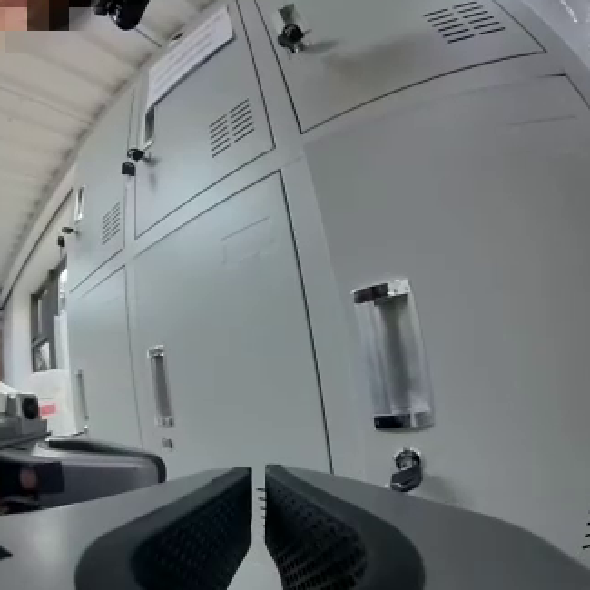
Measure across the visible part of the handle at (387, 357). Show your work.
Actual size ≈ 4.3 cm
Opposite edges: (365, 361), (424, 351)
Size in the image = √((424 - 365)² + (361 - 351)²) = 60 px
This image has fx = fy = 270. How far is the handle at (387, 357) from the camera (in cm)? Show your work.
Distance from the camera = focal length · actual size / size in the image = 270 · 4.3 / 60 = 19.4 cm
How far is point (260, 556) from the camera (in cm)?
25.7
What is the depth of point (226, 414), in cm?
28.6
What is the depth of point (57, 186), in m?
1.567
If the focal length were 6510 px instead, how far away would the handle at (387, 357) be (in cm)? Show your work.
Distance from the camera = focal length · actual size / size in the image = 6510 · 4.3 / 60 = 466.6 cm
